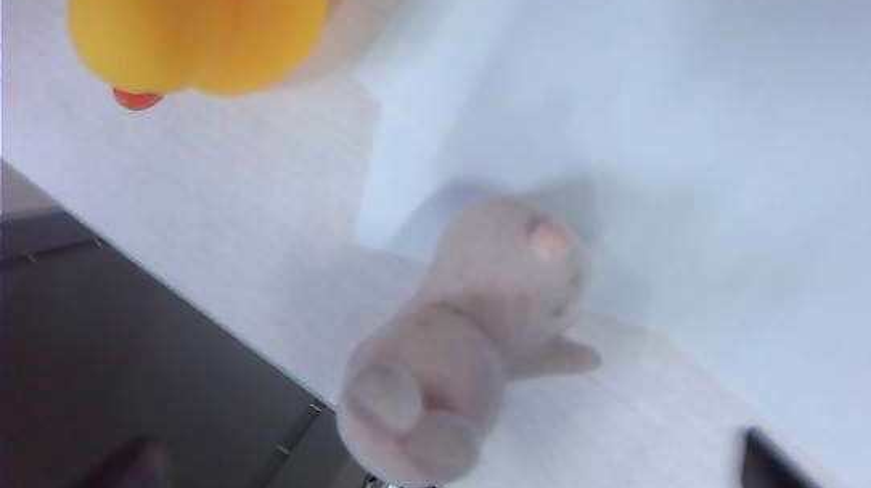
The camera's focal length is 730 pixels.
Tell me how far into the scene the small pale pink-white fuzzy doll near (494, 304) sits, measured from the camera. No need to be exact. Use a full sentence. Looking through the camera, the small pale pink-white fuzzy doll near (494, 304) is about 5 in away.
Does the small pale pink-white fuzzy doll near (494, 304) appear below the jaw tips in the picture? No.
